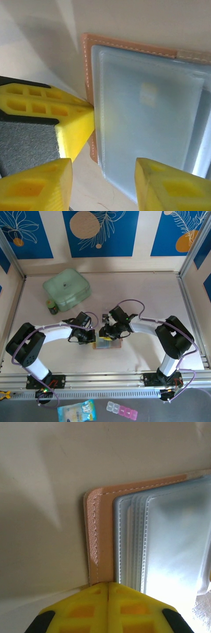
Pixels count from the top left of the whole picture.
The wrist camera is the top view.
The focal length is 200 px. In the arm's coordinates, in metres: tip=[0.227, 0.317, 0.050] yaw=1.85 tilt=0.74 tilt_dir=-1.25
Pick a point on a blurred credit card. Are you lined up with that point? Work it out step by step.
Blurred credit card: pixel (149, 101)
Going straight down, the gripper lands at: (133, 143)
Error right in the picture ≈ 0.006 m
Error up in the picture ≈ 0.028 m
Picture right, in the arm's axes = (cos(yaw), sin(yaw)) = (cos(1.85), sin(1.85)) = (-0.276, 0.961)
Picture up, in the arm's axes = (-sin(yaw), cos(yaw)) = (-0.961, -0.276)
Move = error right × picture right + error up × picture up = 0.006 × (-0.276, 0.961) + 0.028 × (-0.961, -0.276) = (-0.029, -0.002) m
Target = tip + move = (0.227, 0.317) + (-0.029, -0.002) = (0.198, 0.315) m
Distance to move = √((-0.029)² + (-0.002)²) = 0.029 m
Lined up (within 0.02 m)? 0.029 ≥ 0.02, so no
